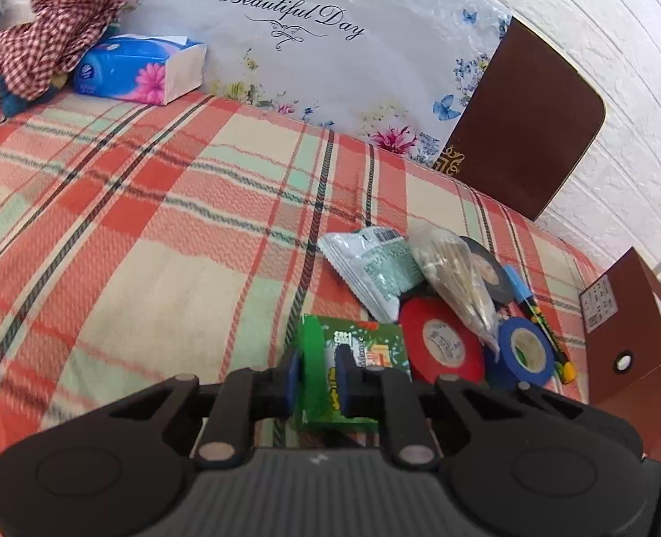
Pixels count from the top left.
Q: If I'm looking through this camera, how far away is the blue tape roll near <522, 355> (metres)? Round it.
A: Approximately 0.20 metres.
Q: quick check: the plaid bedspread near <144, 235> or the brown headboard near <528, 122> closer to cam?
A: The plaid bedspread.
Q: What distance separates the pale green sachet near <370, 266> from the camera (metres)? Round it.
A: Approximately 0.21 metres.
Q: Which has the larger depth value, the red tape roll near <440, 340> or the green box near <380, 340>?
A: The red tape roll.
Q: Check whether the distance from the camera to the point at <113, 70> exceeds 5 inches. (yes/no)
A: Yes.
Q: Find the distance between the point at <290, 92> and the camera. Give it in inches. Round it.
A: Approximately 15 inches.
